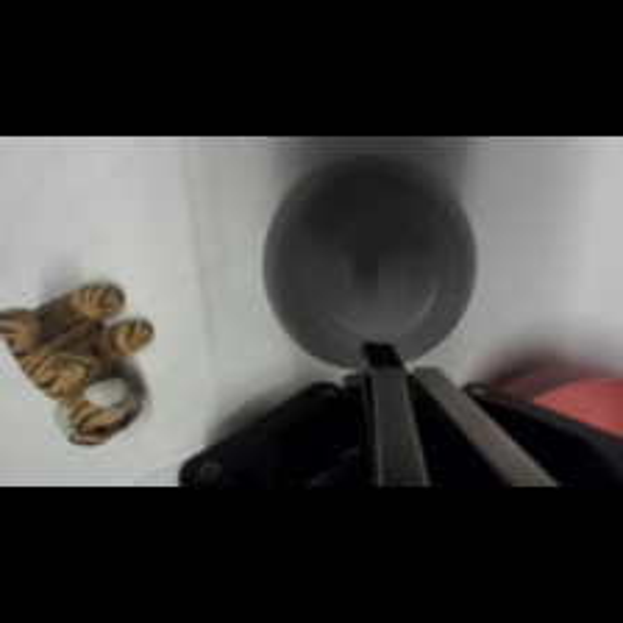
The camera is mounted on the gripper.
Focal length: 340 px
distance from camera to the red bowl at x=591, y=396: 301 millimetres
